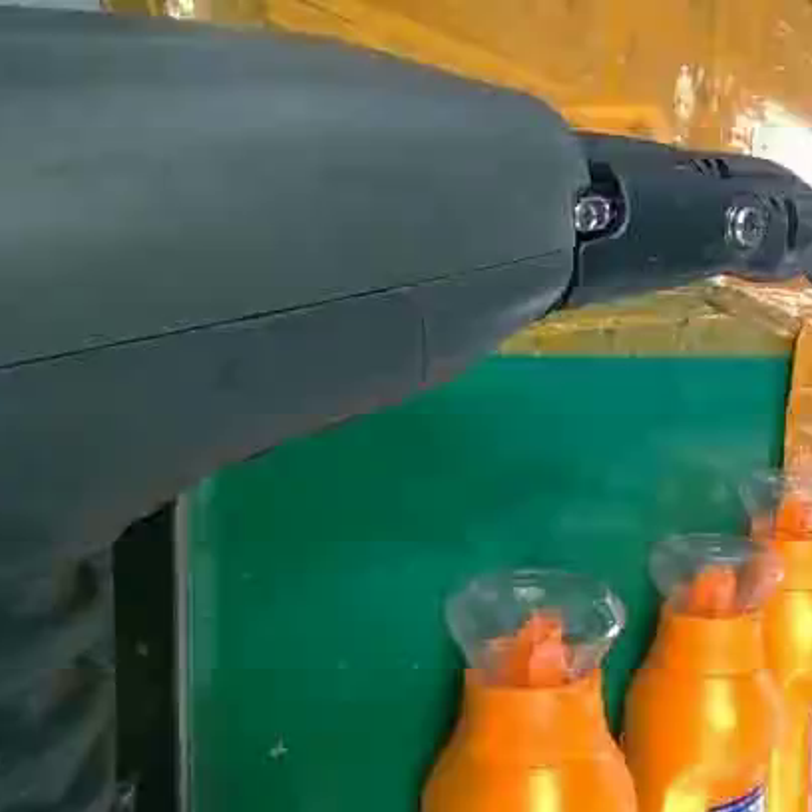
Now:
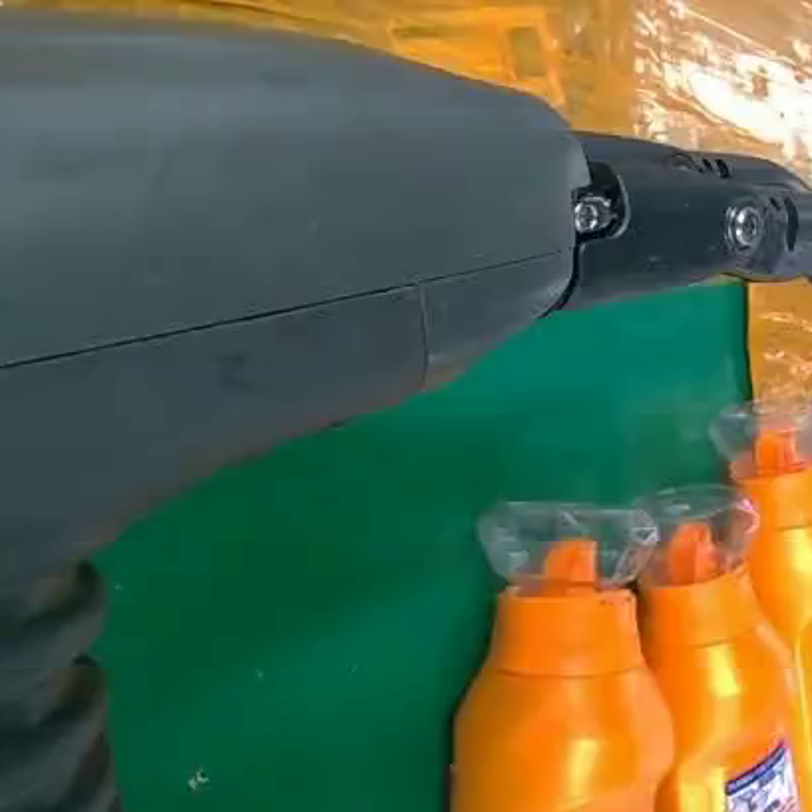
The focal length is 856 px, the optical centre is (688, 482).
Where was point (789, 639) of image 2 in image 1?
[778, 692]
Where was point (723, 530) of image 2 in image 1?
[747, 575]
